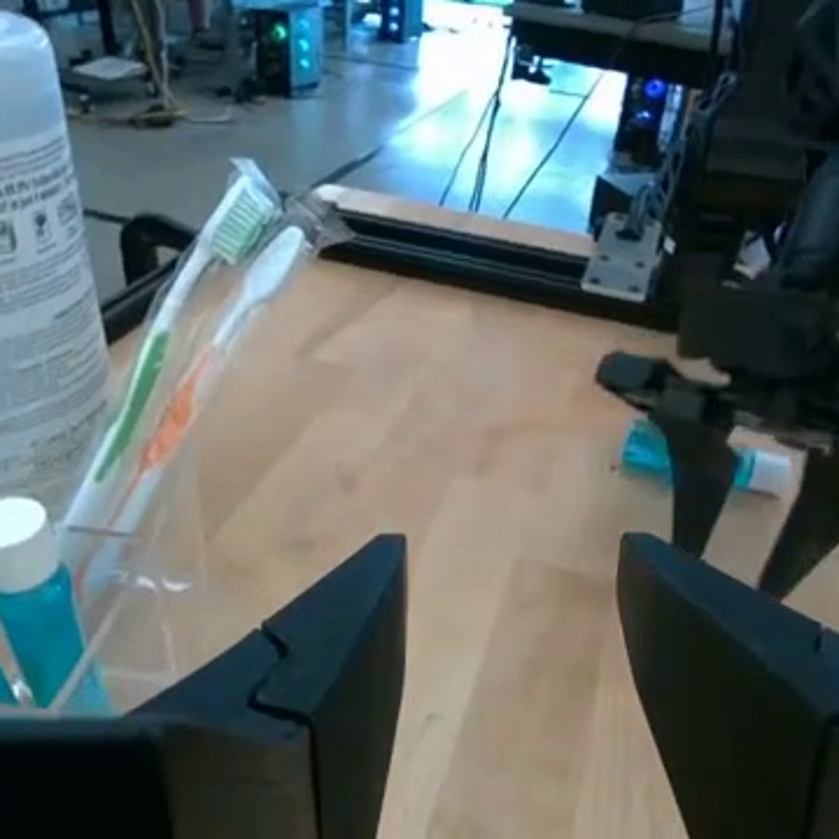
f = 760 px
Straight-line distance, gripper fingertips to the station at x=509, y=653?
roughly 22.4 cm
